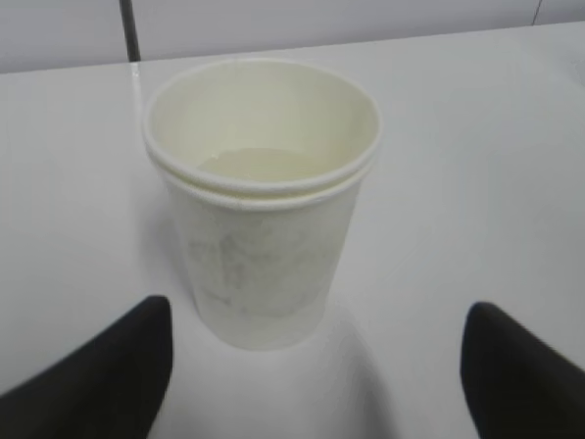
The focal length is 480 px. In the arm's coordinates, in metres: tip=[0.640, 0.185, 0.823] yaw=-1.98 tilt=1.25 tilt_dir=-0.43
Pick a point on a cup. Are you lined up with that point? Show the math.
Cup: pixel (263, 212)
Where the gripper would land if it went straight down: (309, 422)
Gap right in the picture: about -0.016 m
Gap up in the picture: about 0.015 m
Picture right, in the arm's axes = (cos(yaw), sin(yaw)) = (cos(-1.98), sin(-1.98)) = (-0.398, -0.917)
Picture up, in the arm's axes = (-sin(yaw), cos(yaw)) = (0.917, -0.398)
Move = gap right * picture right + gap up * picture up = -0.016 * (-0.398, -0.917) + 0.015 * (0.917, -0.398) = (0.020, 0.009) m
Target = tip + move = (0.640, 0.185) + (0.020, 0.009) = (0.660, 0.194) m
Distance to move = sqrt(0.020^2 + 0.009^2) = 0.022 m
Lined up (within 0.02 m)? 0.022 >= 0.02, so no
